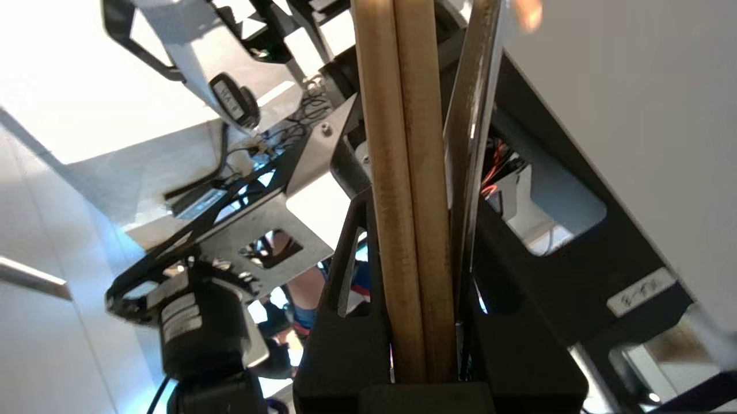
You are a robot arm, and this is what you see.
Distance of the spot at pixel (292, 227) from the lens?
1) 11 inches
2) 23 inches
3) 15 inches
-> 3)
I want to know how far the spot at pixel (200, 76) is from the camera.
1) 23 inches
2) 11 inches
3) 2 inches
4) 5 inches
-> 1)
Between the spot at pixel (292, 227) and the spot at pixel (126, 347), how far is it?
1) 21 inches
2) 13 inches
3) 35 inches
-> 1)
Depth reading at the spot at pixel (80, 33)?
1) 27 inches
2) 10 inches
3) 16 inches
4) 6 inches
-> 1)
